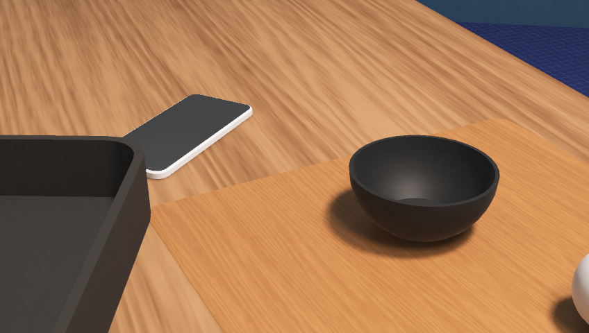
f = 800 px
distance camera to the point at (125, 173) (inches):
24.6
distance camera to the point at (83, 259) (inches):
22.3
distance camera to the phone seen at (185, 132) (inches):
28.9
distance camera to the point at (485, 57) (inches):
36.2
distance camera to the bowl seen at (423, 182) (inches):
25.0
distance camera to the point at (391, 193) (inches):
24.8
distance from camera to the point at (217, 185) (inches):
26.1
